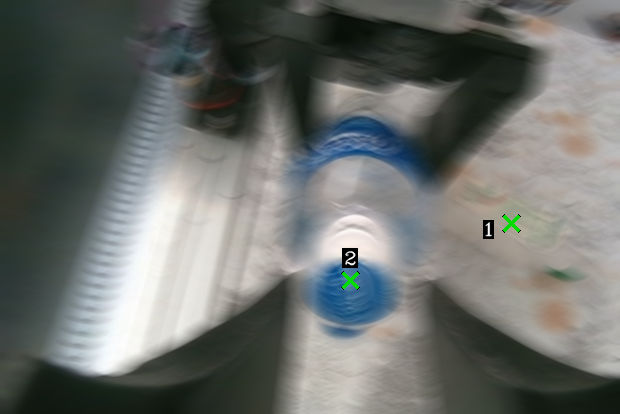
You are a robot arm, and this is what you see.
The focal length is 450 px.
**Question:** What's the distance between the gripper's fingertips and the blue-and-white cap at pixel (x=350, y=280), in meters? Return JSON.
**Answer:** {"value_m": 0.012}

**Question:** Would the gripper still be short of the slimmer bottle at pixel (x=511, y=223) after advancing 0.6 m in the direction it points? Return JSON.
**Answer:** {"value": false}

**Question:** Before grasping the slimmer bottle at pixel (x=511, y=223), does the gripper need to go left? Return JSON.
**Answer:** {"value": false}

